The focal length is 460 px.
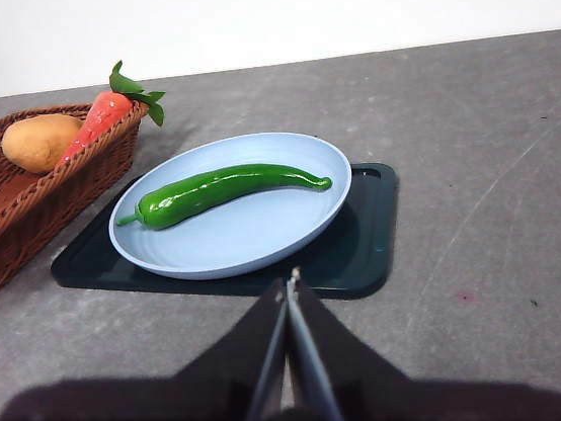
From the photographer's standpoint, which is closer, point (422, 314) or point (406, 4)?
point (422, 314)

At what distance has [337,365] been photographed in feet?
0.274

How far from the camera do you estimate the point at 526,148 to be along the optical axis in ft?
1.289

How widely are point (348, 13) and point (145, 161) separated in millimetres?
379

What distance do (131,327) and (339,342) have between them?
247mm

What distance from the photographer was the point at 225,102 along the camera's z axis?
63.9 cm

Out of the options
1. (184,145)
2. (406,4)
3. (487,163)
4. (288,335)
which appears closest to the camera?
(288,335)

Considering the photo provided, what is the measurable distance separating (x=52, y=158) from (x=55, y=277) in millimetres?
169

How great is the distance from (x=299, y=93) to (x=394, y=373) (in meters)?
0.561

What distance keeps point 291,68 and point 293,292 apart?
644 mm

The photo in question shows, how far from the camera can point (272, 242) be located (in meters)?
0.341

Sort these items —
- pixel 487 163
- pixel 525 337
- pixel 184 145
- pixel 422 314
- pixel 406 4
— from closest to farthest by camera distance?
pixel 525 337, pixel 422 314, pixel 487 163, pixel 184 145, pixel 406 4

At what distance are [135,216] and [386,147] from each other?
0.242 meters

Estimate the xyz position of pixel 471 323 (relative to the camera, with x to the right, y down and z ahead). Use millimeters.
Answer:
(107, 63, 257)

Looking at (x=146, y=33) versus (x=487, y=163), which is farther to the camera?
(x=146, y=33)

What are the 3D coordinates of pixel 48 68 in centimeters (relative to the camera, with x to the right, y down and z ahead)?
(-42.1, -25.8, 83.4)

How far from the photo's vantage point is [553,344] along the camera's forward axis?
0.236 metres

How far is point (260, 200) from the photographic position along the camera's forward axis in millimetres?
390

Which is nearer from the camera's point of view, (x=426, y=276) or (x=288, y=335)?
(x=288, y=335)

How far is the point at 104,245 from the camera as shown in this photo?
38.7 centimetres

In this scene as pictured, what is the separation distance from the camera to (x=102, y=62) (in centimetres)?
80.5

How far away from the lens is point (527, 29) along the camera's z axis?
2.082 ft

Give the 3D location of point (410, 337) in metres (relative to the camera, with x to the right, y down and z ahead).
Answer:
(0.073, 0.071, 0.257)
